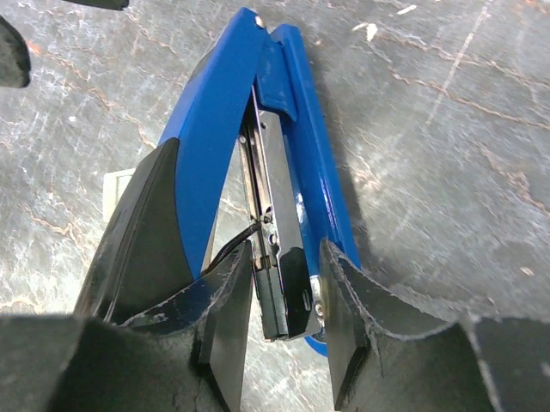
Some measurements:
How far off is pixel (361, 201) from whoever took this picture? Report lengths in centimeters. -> 16.5
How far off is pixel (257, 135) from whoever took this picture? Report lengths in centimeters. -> 15.3
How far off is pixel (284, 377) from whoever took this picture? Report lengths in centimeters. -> 17.5
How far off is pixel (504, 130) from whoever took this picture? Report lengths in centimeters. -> 14.0
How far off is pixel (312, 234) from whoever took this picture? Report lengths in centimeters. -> 15.7
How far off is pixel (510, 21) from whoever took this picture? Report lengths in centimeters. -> 14.3
